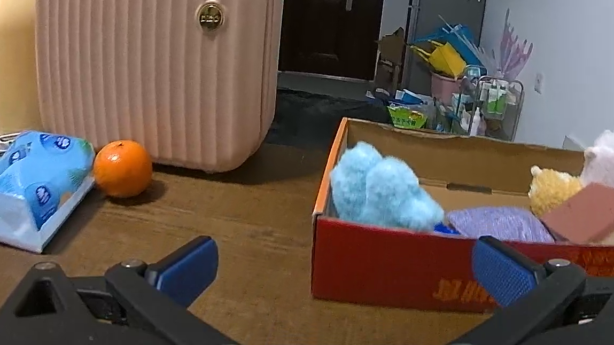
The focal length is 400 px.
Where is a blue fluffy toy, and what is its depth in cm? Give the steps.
Location: (373, 190)
Opposite edges: (381, 226), (394, 157)
Size in pixels = √((394 - 381)² + (226 - 157)²) = 70 px
Real size ≈ 4.5 cm
Depth = focal length · real size / size in pixels = 400 · 4.5 / 70 = 25.7 cm
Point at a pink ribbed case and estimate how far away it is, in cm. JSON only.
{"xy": [127, 58], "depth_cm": 37.4}
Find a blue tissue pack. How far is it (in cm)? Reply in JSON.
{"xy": [17, 203], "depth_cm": 23.3}
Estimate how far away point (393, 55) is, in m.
4.185
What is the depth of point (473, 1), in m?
2.722
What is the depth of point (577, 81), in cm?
132.1
